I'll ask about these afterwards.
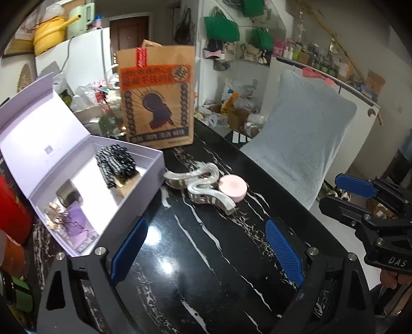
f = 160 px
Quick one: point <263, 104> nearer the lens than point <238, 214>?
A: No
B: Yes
A
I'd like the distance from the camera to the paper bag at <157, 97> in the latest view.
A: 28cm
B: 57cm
A
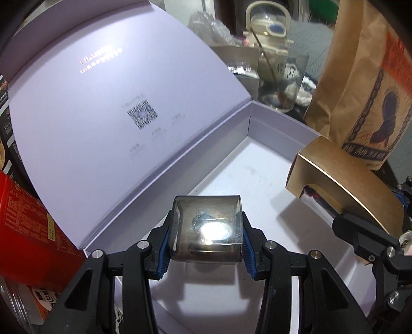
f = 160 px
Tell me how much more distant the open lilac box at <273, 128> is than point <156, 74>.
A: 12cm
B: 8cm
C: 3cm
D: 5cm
D
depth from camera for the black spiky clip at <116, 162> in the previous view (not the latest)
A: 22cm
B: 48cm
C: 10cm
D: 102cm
A
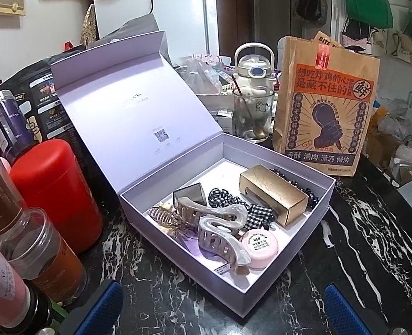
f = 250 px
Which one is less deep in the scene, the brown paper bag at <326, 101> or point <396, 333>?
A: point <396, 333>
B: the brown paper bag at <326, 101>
A
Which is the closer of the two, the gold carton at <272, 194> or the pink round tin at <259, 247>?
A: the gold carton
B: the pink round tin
B
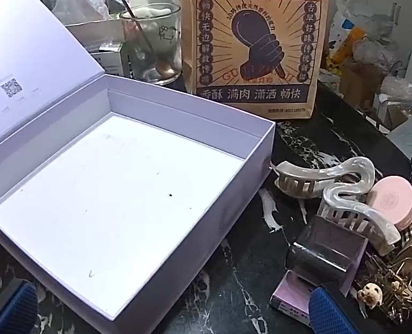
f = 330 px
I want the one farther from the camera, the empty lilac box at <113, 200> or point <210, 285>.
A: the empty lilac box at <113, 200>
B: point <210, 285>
A
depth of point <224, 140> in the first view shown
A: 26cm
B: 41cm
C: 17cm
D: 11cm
B
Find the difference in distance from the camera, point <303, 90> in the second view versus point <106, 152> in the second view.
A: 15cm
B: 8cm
A
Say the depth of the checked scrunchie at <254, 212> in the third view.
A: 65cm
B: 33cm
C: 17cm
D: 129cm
B
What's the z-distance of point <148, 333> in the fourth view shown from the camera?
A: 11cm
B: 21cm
B
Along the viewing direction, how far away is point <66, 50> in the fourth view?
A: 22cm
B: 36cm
B
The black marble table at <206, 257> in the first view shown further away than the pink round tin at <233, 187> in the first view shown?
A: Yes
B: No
B
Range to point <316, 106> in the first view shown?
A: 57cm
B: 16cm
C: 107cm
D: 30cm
A
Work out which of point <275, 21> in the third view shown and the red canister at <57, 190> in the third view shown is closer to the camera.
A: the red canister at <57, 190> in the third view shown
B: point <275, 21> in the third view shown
A
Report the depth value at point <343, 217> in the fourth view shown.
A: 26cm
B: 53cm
A
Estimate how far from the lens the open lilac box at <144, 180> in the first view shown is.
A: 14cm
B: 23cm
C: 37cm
B
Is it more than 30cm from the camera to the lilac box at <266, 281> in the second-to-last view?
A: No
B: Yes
A
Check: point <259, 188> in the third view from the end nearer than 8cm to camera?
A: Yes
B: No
B
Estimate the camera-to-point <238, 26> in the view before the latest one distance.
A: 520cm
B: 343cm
B
